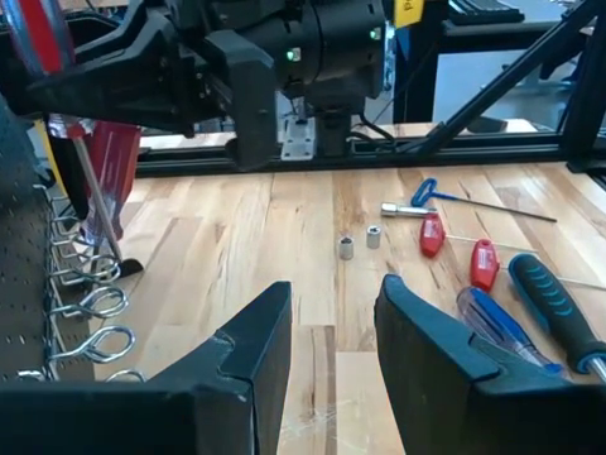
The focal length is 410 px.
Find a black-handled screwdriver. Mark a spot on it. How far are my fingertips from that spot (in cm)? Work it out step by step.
Where the fingertips would meet: pixel (336, 303), depth ≈ 11.0 cm
Black-handled screwdriver: pixel (549, 302), depth ≈ 34.7 cm
Ahead = object depth - fingertip depth = 34.7 - 11.0 = 23.7 cm
Right of the fingertips ≈ 20.4 cm
Down from the fingertips ≈ 4.2 cm
Total distance = √(ahead² + right² + down²) = √(23.7² + 20.4² + 4.2²) = 31.6 cm
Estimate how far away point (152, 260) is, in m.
0.48
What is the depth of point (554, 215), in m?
0.50
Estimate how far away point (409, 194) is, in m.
0.57
